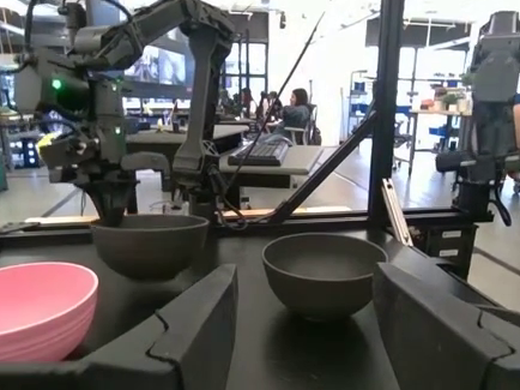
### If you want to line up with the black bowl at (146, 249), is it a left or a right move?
left

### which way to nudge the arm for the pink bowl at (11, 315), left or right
left

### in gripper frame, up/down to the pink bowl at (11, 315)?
7.4 in down

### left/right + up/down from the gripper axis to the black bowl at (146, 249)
6.6 in left, 5.9 in down

